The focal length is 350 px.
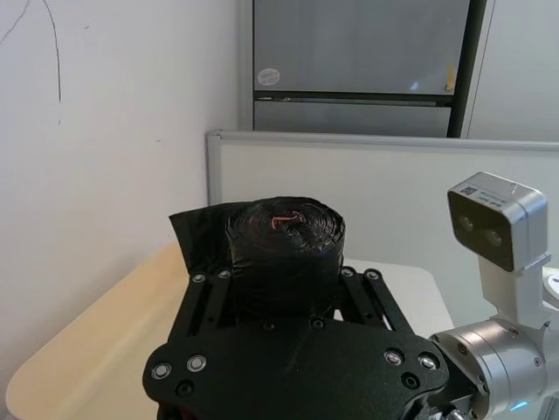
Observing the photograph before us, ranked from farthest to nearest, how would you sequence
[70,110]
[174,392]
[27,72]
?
[70,110]
[27,72]
[174,392]

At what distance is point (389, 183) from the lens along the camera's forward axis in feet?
2.591

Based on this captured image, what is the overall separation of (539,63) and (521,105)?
103 millimetres

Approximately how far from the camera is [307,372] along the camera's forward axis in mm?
97

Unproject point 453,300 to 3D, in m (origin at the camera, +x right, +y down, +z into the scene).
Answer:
(0.435, 0.217, 0.857)

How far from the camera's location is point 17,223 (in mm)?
361

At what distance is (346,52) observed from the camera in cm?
94.7

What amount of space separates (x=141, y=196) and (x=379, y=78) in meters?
0.727

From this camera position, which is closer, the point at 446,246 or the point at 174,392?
the point at 174,392

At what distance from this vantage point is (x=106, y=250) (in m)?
0.504

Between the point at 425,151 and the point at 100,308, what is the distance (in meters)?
0.685

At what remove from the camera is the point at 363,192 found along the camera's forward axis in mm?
807

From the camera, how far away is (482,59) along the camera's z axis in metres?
0.879

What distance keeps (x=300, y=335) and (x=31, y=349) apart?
0.414 m

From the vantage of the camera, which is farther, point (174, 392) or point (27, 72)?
point (27, 72)

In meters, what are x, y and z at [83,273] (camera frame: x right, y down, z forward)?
(-0.265, 0.080, 0.460)

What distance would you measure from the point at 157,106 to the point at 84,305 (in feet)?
1.138

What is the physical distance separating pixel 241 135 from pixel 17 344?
58.0 cm

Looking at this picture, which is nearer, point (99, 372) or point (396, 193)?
point (99, 372)

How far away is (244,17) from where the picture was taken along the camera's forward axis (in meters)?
0.929

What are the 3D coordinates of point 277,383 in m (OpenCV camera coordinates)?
(-0.001, 0.046, 0.094)

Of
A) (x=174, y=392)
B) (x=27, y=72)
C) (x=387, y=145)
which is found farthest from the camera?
(x=387, y=145)

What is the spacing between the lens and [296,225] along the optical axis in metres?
0.137
